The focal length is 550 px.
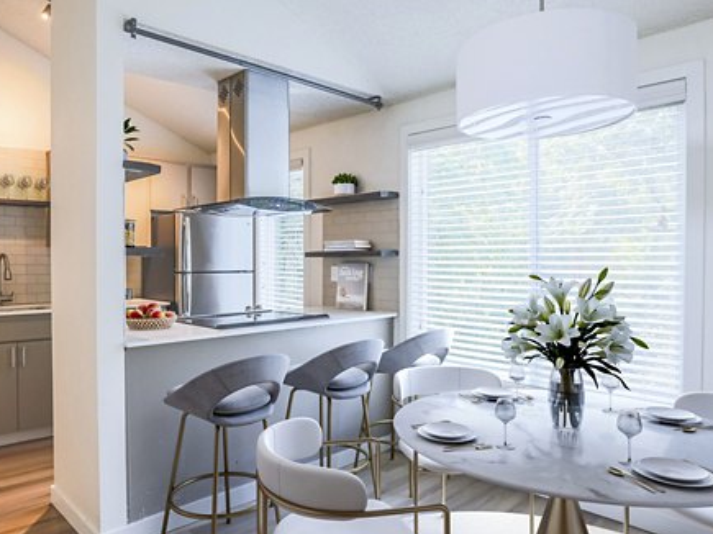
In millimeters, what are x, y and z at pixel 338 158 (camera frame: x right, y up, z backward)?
(-154, 883, -4421)

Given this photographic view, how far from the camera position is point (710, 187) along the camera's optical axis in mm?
2752

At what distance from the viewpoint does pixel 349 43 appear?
3611 millimetres

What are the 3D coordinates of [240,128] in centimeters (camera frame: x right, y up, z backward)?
(-73, 87, -338)

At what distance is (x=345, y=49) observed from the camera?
367cm

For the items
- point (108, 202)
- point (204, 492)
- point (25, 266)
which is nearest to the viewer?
point (108, 202)

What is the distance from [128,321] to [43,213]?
8.30ft

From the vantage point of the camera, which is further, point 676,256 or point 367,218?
point 367,218

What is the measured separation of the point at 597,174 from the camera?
10.1ft

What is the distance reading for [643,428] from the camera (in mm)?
2085

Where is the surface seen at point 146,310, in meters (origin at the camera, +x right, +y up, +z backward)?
(-1.17, -0.24, -2.97)

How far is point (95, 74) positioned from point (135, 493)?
201 centimetres

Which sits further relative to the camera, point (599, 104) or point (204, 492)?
point (204, 492)

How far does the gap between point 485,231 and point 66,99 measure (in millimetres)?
2573

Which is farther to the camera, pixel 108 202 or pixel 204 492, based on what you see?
pixel 204 492

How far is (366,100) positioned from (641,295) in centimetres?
216

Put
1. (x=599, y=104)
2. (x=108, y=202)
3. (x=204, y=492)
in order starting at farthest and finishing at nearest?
(x=204, y=492), (x=108, y=202), (x=599, y=104)

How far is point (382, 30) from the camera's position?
3.41 metres

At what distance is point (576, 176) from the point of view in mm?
3178

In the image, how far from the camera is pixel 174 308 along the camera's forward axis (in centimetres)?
484

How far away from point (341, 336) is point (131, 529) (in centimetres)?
170

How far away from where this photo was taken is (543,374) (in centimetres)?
334

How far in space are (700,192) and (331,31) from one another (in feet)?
7.51
